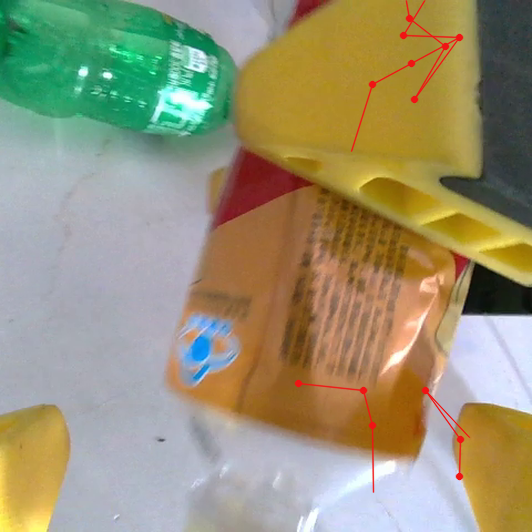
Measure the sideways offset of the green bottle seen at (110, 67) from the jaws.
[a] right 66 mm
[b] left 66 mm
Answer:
[b] left 66 mm
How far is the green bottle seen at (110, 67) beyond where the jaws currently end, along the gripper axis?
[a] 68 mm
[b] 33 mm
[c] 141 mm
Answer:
[c] 141 mm
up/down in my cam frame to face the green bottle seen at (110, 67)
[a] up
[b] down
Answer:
[a] up
